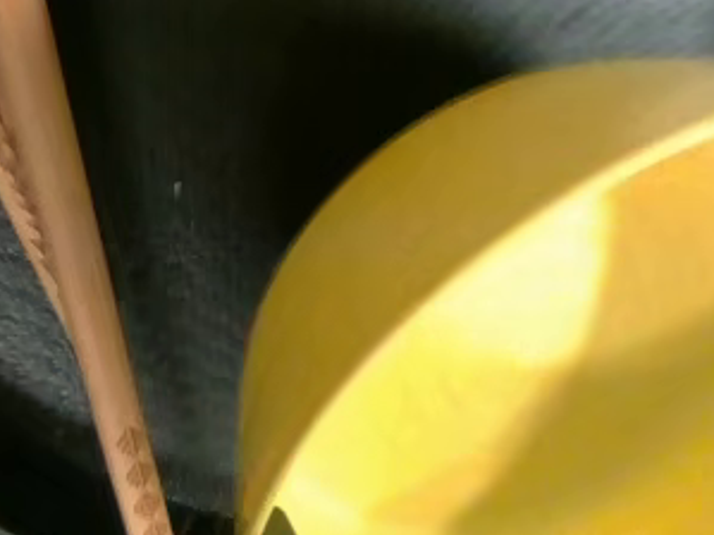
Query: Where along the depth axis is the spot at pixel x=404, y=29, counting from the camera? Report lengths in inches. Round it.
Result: 5 in
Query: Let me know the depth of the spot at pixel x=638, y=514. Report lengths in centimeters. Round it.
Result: 15 cm
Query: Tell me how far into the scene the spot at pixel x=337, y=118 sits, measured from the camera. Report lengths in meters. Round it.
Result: 0.12 m
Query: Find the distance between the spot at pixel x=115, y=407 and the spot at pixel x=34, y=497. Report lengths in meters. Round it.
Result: 0.03 m
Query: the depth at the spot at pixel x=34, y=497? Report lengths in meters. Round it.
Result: 0.13 m
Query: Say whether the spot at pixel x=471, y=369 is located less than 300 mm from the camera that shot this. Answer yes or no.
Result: yes
